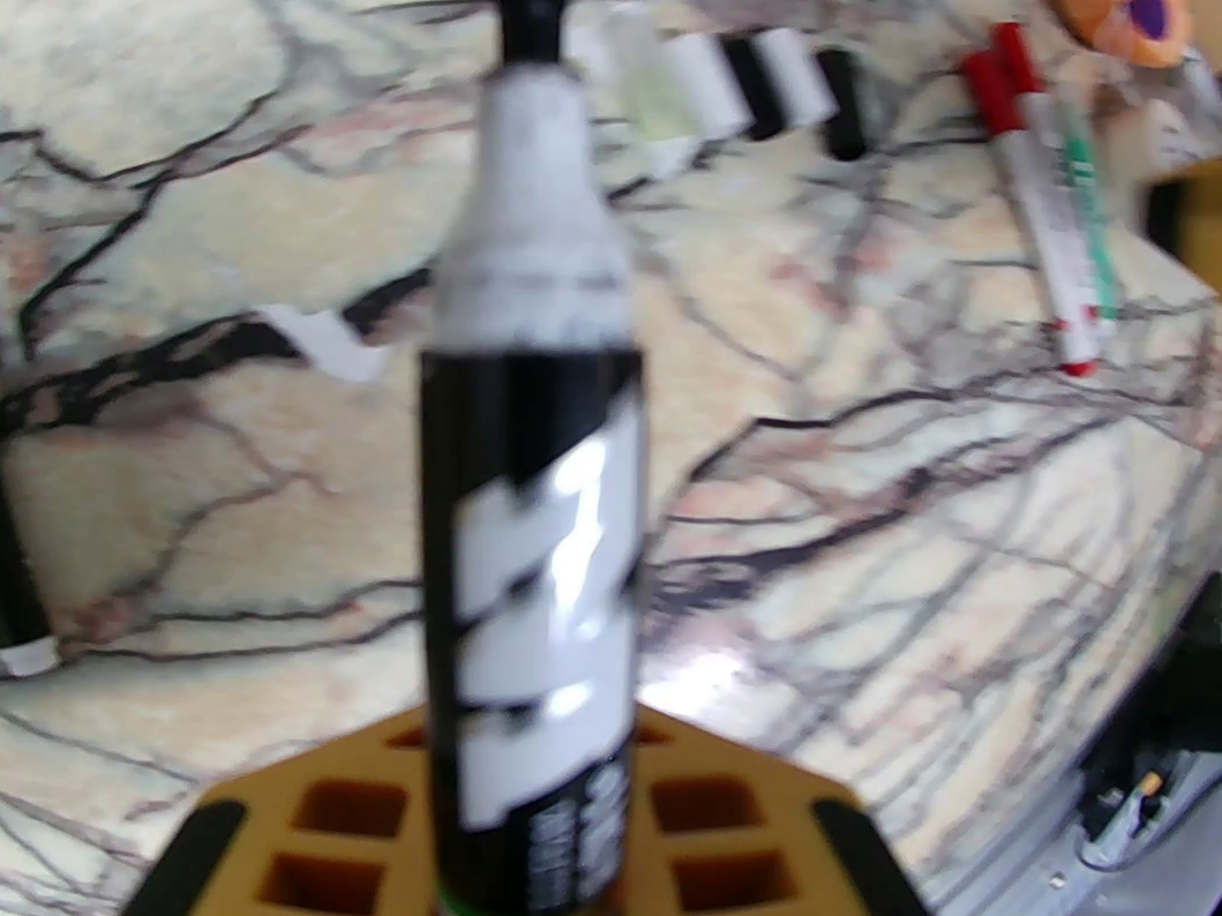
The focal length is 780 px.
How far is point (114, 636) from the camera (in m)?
0.15
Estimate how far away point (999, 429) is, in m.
0.25
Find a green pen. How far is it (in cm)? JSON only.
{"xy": [1076, 134], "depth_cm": 29.3}
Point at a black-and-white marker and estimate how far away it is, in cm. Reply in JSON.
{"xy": [532, 367], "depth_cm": 4.0}
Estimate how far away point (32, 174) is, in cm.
15.8
